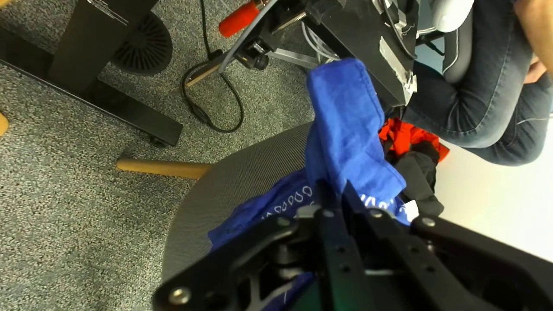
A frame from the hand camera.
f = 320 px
From the viewpoint of this photo, the spot at [236, 135] is 1153 millimetres away.
The nearer to the camera, of the spot at [301, 109] and the spot at [440, 203], is the spot at [301, 109].
From the lens, the spot at [336, 287] is about 77 millimetres away.
